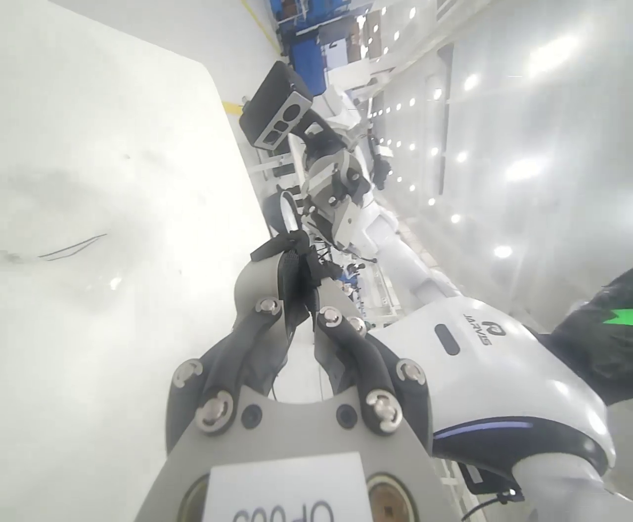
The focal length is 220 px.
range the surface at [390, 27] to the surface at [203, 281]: 725.2 centimetres
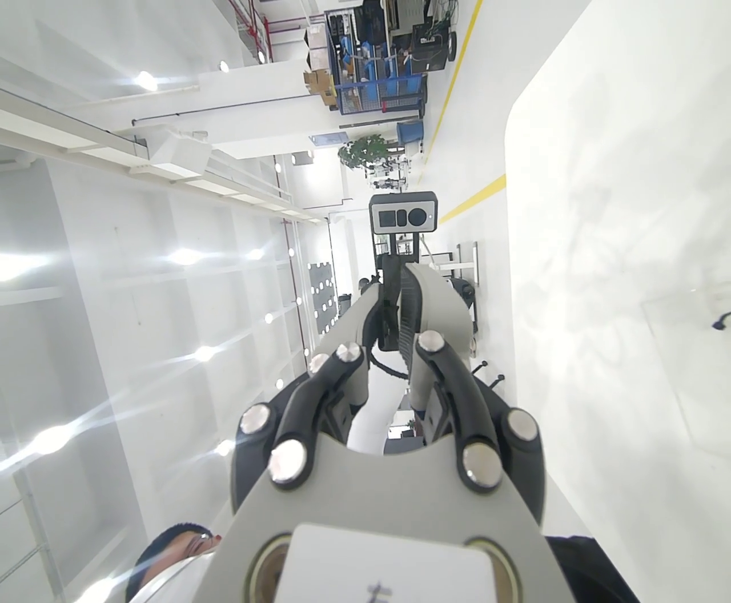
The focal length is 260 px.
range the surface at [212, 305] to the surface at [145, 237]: 166.2 centimetres
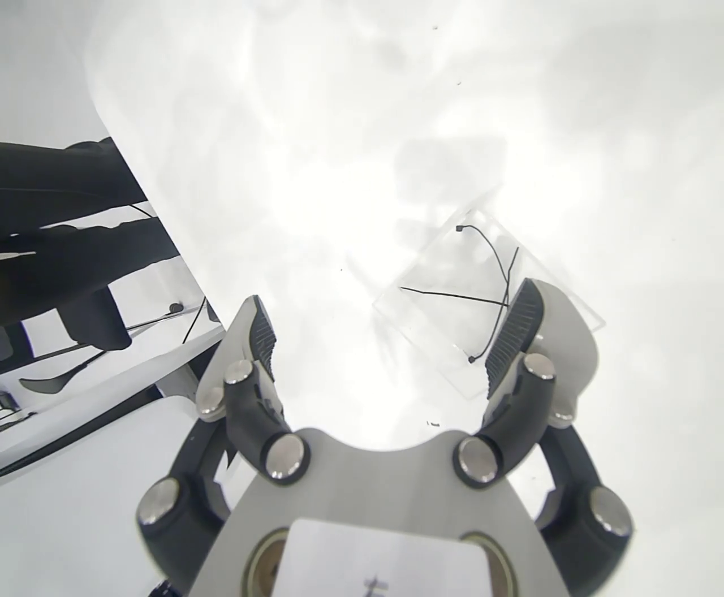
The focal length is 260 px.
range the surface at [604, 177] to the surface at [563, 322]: 11.3 centimetres
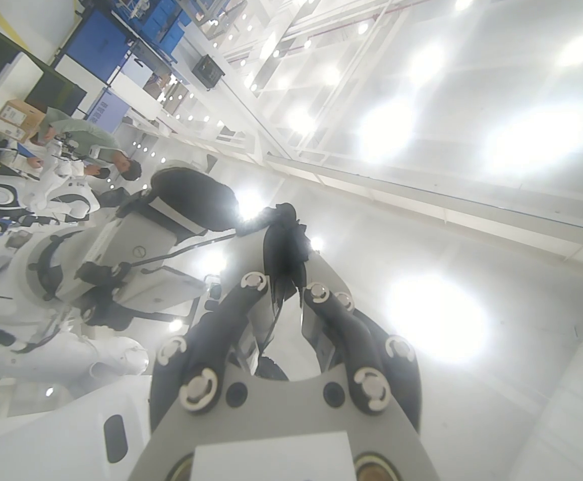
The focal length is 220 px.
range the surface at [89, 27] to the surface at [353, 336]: 641.8 centimetres
